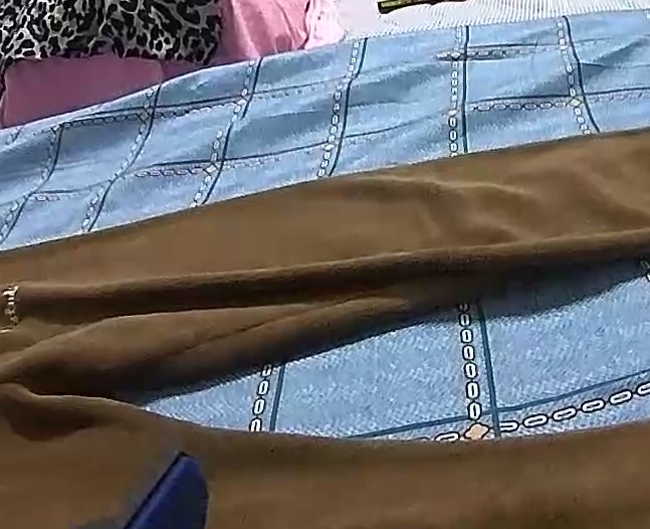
Q1. Give the depth of point [582, 28] relative to the camera. A rough figure will do.
A1. 0.70 meters

Q2. Say whether point [232, 29] sits closer to the lens than point [298, 493] does.
A2. no

Q3. What's the z-distance of point [327, 214] from the camera? A rough figure will do.
A3. 0.54 meters

Q4. Is point [414, 177] set back farther from the camera than point [19, 162]?
A4. no

Q5. camera to point [181, 8] distance pls
A rough figure will do.
A5. 1.12 meters

Q6. Estimate the distance that separates point [414, 177] and point [19, 162]. A rough figure will do.
A6. 0.56 meters

Q7. Give an estimate of the distance between point [298, 493] and point [181, 8]. A rough figure will do.
A7. 1.04 meters

